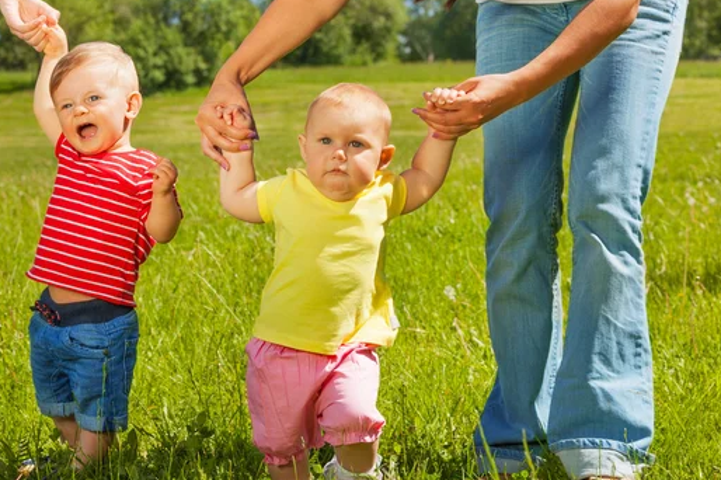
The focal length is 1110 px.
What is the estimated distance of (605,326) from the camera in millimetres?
2864

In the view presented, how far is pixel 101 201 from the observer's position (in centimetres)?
298

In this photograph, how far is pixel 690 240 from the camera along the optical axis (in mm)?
5644

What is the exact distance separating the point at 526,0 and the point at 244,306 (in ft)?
6.35

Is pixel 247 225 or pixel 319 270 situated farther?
pixel 247 225

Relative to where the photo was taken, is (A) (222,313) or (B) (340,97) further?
(A) (222,313)

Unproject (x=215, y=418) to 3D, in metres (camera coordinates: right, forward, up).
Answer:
(-0.42, 3.26, -0.52)

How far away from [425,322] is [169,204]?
5.55 ft

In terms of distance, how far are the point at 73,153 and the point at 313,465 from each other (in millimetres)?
1075

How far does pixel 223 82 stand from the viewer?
8.77 ft

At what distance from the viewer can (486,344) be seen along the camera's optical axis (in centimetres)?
406

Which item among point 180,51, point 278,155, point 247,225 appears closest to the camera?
point 247,225

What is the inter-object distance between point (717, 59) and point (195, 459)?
71408 mm

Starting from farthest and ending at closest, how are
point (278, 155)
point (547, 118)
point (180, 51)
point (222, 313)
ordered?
point (180, 51), point (278, 155), point (222, 313), point (547, 118)

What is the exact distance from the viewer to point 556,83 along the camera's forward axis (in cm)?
284

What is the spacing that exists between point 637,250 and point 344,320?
79 centimetres

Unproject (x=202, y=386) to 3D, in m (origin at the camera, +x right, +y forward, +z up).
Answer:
(-0.51, 3.59, -0.47)

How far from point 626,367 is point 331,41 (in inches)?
2625

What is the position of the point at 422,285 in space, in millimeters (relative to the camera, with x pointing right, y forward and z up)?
(273, 4887, -200)

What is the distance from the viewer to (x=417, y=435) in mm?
3149

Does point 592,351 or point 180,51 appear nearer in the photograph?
point 592,351

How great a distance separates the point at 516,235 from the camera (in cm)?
304

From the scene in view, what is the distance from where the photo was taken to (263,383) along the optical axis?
2.77 metres
